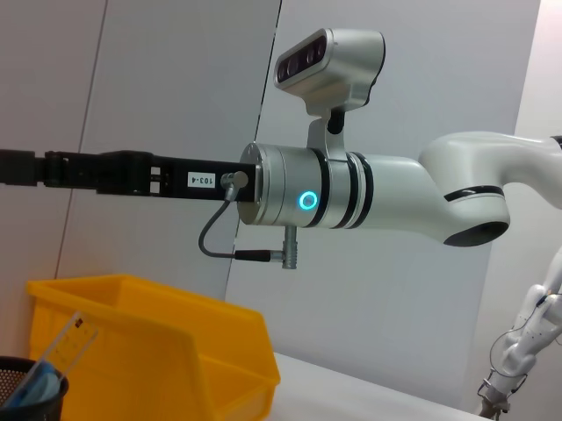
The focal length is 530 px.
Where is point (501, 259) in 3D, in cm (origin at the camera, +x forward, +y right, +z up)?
(225.1, 94.7, -19.4)

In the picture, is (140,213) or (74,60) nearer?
(74,60)

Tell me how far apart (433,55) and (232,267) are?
0.463 m

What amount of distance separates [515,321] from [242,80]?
1705 mm

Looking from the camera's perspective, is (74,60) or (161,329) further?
(74,60)

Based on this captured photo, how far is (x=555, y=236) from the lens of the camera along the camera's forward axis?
219.2 cm

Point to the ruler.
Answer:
(71,340)

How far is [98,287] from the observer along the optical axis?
581mm

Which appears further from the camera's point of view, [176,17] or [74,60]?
[176,17]

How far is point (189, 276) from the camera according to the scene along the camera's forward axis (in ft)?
2.576

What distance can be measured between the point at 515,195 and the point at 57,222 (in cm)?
209.1

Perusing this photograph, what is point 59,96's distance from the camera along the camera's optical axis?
0.496m

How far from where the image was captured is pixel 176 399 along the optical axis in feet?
1.443

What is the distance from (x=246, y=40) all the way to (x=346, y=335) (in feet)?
1.570

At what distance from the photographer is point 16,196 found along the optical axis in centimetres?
47.4

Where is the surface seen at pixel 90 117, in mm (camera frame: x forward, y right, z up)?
(536, -184, 95)

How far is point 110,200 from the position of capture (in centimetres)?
58.8

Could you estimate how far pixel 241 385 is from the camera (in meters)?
0.548
